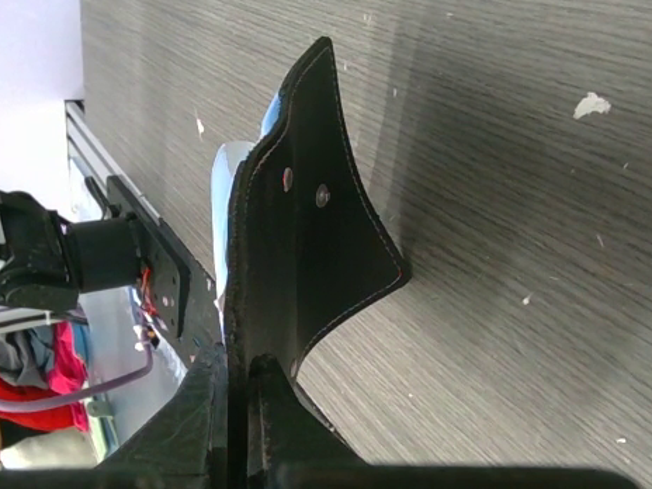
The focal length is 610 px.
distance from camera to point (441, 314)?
~240 millimetres

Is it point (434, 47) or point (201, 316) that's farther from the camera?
Point (201, 316)

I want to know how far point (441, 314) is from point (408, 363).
~33 millimetres

